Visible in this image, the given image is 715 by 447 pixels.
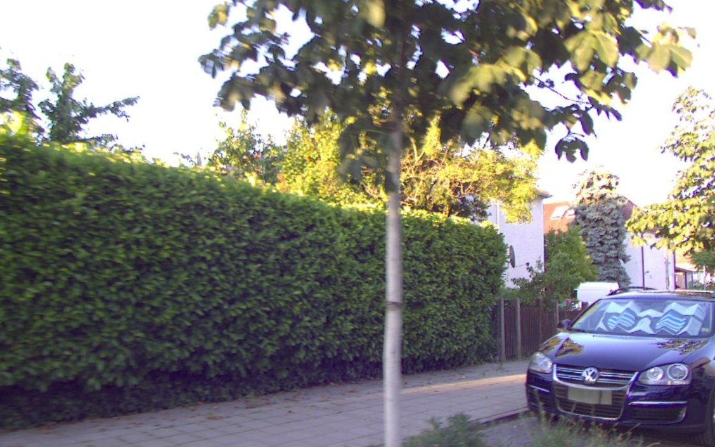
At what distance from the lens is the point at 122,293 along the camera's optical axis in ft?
19.6

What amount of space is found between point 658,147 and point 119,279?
385 inches

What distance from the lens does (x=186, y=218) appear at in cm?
658

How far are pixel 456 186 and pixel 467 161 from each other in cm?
114

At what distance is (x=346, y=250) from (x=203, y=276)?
2.47 m

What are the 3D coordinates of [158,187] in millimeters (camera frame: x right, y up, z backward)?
(-2096, 365, -6442)

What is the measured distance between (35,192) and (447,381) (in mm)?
6364

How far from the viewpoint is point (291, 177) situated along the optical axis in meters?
12.5

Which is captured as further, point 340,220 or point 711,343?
point 340,220

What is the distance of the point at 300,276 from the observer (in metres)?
7.91

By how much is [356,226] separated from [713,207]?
6997mm

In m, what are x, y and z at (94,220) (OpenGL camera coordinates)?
(-2.53, 0.03, -5.80)

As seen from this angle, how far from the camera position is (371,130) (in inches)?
162

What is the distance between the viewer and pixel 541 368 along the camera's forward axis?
665cm

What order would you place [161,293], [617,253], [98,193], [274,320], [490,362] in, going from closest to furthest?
[98,193]
[161,293]
[274,320]
[490,362]
[617,253]

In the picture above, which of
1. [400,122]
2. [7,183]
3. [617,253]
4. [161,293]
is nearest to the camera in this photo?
[400,122]

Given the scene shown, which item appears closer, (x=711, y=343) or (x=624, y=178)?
(x=711, y=343)

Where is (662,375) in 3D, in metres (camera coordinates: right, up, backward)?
(2.74, -1.34, -6.07)

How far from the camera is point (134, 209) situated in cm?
615

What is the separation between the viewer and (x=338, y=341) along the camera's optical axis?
28.1 feet

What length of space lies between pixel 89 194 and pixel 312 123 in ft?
9.08

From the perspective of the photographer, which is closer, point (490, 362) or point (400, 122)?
point (400, 122)

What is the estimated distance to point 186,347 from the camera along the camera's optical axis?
264 inches
